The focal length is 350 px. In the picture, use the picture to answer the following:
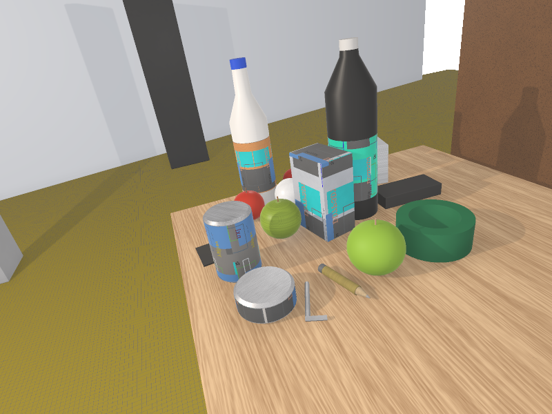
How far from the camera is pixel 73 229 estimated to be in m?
2.381

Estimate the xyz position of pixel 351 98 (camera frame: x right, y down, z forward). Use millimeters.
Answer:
(121, -174, 562)

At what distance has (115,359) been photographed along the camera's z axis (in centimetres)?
132.7

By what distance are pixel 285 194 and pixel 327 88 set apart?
21.6 cm

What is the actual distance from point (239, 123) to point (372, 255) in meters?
0.361

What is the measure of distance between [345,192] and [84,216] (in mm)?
2473

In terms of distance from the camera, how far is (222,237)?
0.505 meters

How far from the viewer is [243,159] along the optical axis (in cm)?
70.8

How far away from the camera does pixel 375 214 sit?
26.46 inches

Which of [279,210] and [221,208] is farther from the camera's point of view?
[279,210]

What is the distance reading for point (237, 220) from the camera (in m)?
0.500

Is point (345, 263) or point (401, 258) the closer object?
point (401, 258)

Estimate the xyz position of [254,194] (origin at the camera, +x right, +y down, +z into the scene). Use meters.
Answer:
(-0.043, -0.024, 0.696)

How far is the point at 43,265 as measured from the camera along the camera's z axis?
2008mm

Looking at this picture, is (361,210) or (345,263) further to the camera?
(361,210)

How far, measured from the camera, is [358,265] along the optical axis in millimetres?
497

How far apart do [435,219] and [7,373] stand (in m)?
1.613
